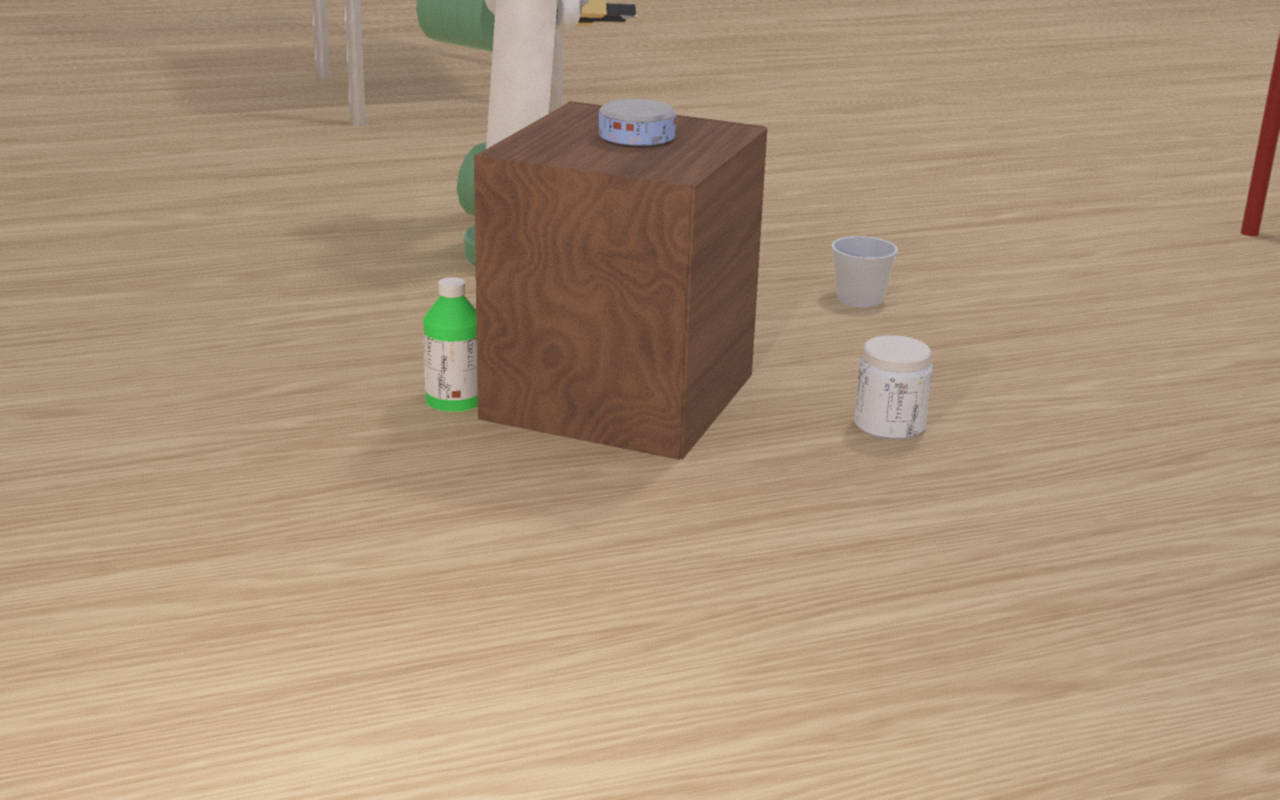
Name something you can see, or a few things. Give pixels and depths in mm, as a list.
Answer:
- bottle [451,349]: 1833 mm
- jar [893,387]: 1798 mm

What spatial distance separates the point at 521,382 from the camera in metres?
1.808

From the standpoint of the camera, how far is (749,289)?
1.904m

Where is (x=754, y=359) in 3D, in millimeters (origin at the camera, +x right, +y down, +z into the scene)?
(145, -51, 2030)

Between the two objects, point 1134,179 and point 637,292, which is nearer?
point 637,292

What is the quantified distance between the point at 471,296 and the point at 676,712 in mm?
977

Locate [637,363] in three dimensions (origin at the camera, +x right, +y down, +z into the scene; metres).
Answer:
(-0.003, -0.040, 1.743)

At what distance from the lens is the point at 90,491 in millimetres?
1668

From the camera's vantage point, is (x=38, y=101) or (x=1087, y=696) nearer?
(x=1087, y=696)

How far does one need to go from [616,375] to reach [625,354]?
1.13 inches

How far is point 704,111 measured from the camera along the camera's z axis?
312.5cm

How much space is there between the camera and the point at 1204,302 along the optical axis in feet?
7.409

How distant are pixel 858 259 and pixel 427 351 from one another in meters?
0.638

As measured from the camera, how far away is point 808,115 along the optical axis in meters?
3.120

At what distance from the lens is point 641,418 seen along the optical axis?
1768mm

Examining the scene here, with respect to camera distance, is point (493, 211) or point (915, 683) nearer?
point (915, 683)

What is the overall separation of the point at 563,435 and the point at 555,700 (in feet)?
1.652

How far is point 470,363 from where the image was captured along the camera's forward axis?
1.850 metres
